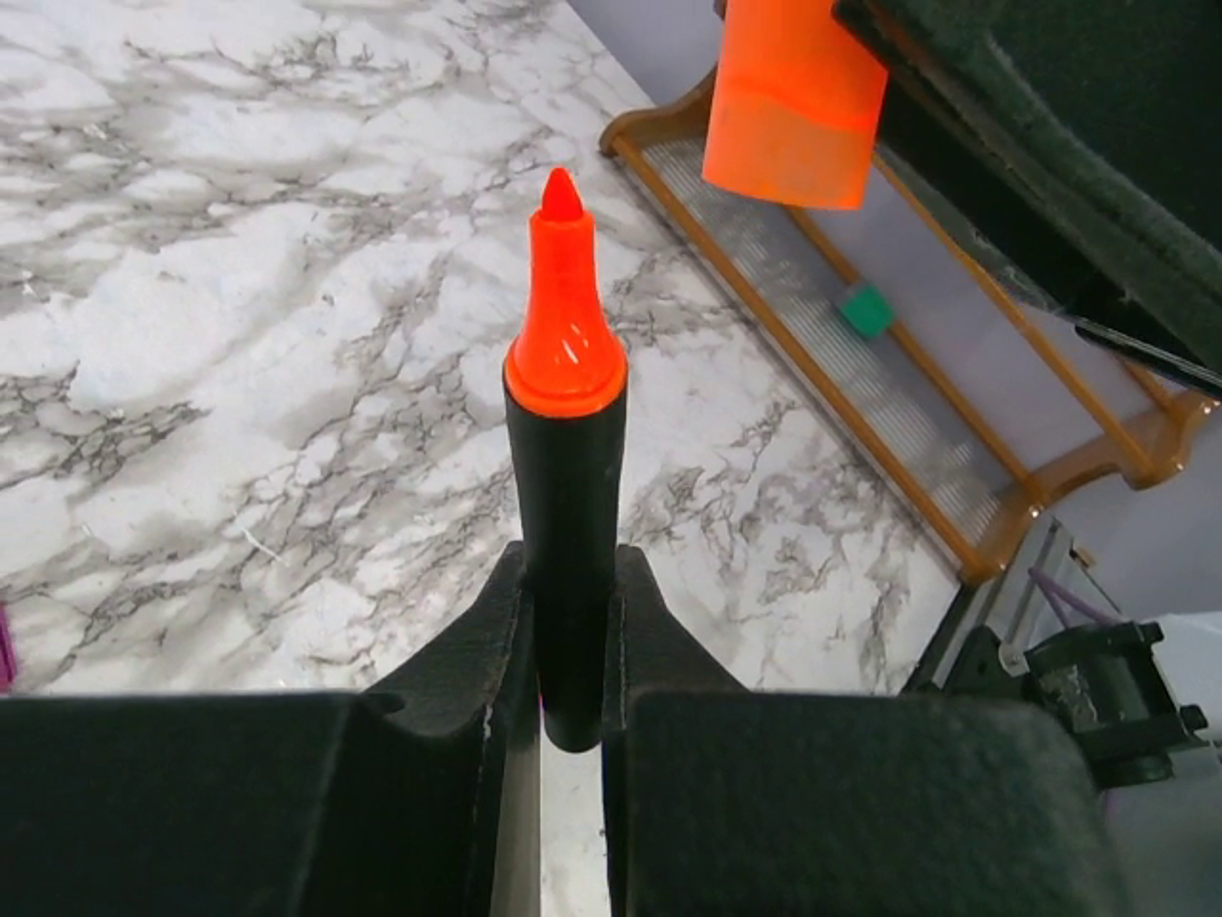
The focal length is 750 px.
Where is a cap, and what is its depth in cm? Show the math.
Location: (793, 104)
Opposite edges: (714, 90), (879, 113)
Size in pixels = √((879 − 714)² + (113 − 90)²) = 167 px
Real size ≈ 1.8 cm
Distance from the camera = focal length × real size ÷ size in pixels = 750 × 1.8 ÷ 167 = 8.1 cm
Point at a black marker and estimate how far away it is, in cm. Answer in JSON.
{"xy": [564, 505], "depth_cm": 10.0}
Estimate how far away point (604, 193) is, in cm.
63.3
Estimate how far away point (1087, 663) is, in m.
0.434
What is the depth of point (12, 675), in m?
0.273
